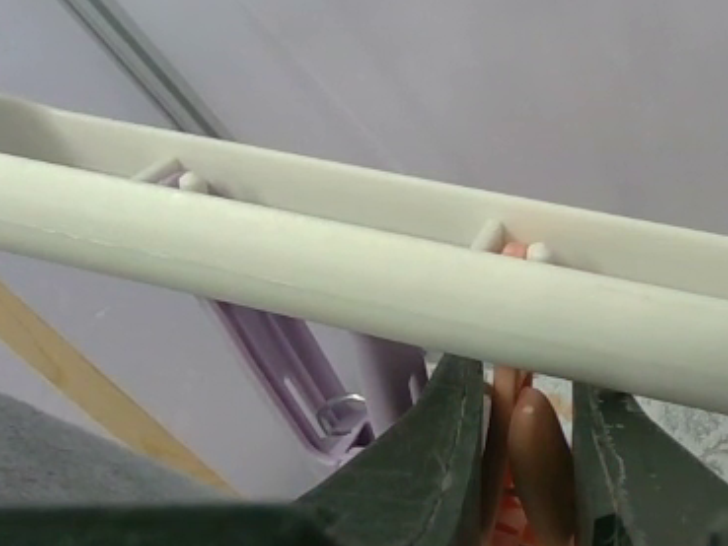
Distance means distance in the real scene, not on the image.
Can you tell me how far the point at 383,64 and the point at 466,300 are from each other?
1.852 ft

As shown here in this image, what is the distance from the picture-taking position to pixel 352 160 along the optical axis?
30.56 inches

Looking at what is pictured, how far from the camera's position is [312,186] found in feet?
0.426

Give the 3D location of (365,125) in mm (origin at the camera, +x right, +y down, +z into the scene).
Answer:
(4, -123, 723)

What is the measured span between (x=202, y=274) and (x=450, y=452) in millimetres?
44

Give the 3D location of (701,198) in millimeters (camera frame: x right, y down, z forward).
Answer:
(224, -50, 540)

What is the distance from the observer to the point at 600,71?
1.696 ft

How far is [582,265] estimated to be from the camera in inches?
4.45

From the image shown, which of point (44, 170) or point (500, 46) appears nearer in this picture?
point (44, 170)

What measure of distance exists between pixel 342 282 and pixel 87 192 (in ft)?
0.128

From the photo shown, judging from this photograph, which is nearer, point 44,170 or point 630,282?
point 630,282

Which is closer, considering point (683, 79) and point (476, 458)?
point (476, 458)

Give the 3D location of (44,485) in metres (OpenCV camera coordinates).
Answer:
(-0.076, 0.052, 0.229)

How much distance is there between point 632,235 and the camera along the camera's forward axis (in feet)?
0.366

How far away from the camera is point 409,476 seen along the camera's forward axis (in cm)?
8.8

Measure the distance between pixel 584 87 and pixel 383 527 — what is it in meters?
0.504

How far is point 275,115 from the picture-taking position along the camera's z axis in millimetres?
799

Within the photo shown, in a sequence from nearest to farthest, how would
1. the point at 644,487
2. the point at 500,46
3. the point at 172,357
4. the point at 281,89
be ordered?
the point at 644,487, the point at 500,46, the point at 281,89, the point at 172,357

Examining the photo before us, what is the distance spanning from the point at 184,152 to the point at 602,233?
66 millimetres

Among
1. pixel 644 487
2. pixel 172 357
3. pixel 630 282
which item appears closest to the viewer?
pixel 644 487

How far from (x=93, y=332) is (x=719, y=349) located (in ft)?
2.636

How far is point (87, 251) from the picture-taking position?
0.410ft

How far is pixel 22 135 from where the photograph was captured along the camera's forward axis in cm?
14.7
